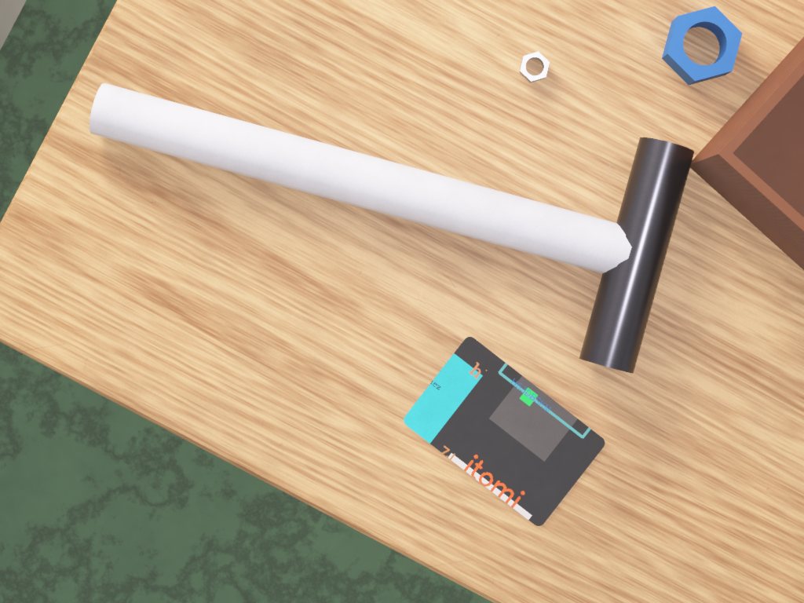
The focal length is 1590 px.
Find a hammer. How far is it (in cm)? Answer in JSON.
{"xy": [442, 202], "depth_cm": 74.9}
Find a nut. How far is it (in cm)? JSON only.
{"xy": [719, 30], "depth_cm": 76.0}
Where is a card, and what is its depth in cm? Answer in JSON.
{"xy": [504, 431], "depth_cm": 77.6}
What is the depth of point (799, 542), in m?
0.778
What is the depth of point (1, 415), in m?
1.505
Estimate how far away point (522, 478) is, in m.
0.776
